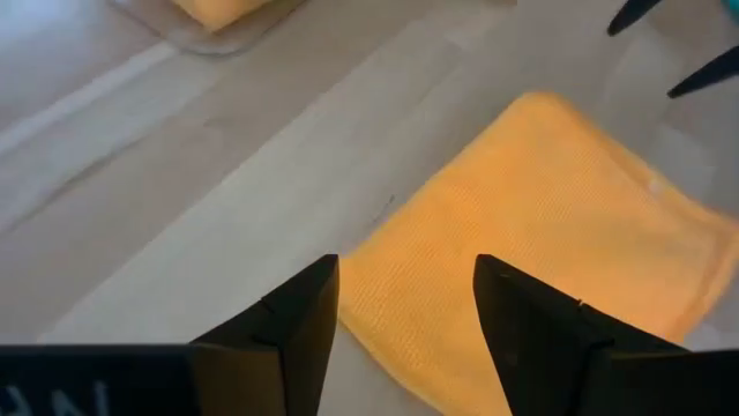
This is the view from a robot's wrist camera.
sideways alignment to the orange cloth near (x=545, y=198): right: 0.088 metres
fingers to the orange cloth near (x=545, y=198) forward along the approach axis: 0.105 metres
